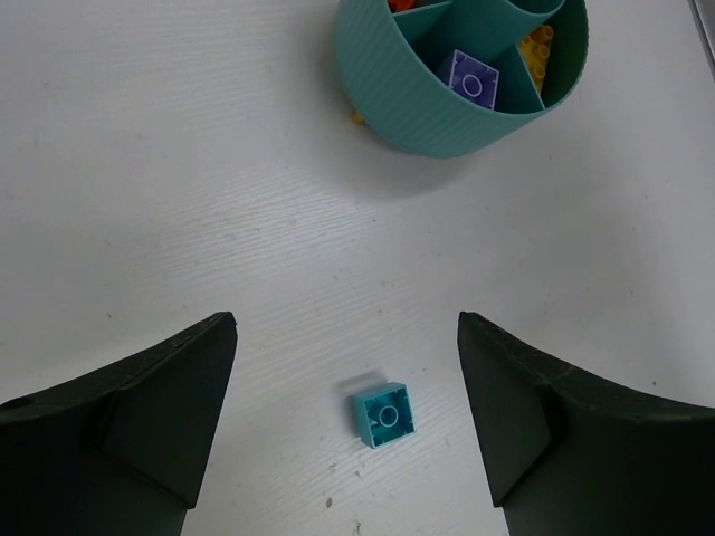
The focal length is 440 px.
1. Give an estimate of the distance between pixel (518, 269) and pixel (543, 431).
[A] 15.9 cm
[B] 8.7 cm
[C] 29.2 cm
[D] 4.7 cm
[C] 29.2 cm
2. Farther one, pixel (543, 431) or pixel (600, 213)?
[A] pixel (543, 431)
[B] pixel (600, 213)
[B] pixel (600, 213)
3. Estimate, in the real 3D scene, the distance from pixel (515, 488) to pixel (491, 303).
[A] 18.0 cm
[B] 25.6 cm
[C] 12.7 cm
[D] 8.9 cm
[B] 25.6 cm
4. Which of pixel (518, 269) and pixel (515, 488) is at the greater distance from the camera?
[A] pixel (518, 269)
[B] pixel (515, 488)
[A] pixel (518, 269)
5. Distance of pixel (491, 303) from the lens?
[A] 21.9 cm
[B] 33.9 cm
[B] 33.9 cm
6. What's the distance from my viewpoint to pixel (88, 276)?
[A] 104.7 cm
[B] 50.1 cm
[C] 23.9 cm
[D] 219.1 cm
[C] 23.9 cm
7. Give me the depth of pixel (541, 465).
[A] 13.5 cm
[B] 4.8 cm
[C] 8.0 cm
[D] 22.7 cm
[C] 8.0 cm
